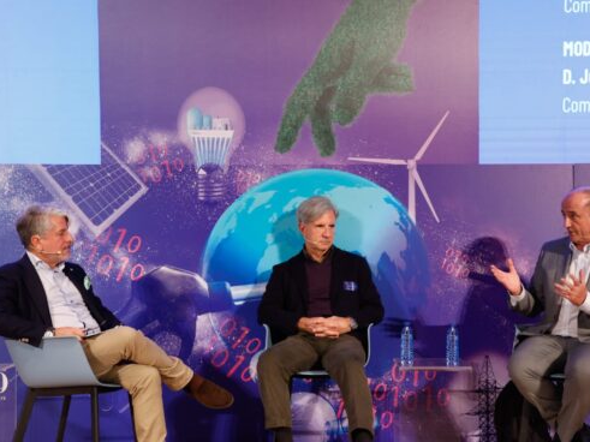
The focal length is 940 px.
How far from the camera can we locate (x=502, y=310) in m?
5.43

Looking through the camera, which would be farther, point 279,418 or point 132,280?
point 132,280

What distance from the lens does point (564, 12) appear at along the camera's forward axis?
17.7 ft

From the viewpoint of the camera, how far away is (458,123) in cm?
541

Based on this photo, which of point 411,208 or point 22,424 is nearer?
point 22,424

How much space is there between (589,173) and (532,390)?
1.45 metres

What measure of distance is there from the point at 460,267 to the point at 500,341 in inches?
19.4

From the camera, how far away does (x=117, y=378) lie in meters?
4.52

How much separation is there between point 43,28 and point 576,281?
10.7 ft

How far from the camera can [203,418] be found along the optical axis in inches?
216

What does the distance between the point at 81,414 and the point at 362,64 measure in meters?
2.59

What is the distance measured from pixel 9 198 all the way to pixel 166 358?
149cm

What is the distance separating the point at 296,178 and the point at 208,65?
82cm

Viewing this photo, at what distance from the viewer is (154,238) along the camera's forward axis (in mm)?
5441

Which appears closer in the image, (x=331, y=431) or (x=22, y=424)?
(x=22, y=424)

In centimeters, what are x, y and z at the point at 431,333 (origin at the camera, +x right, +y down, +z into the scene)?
(79, 65, 541)

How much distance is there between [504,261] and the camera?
17.8ft

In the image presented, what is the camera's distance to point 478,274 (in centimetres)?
542

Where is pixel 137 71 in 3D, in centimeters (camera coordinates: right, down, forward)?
(-90, -86, 541)

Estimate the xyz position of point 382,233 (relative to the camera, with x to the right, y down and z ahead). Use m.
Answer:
(0.51, 0.07, 5.42)

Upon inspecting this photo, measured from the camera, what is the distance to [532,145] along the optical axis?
5.40 m
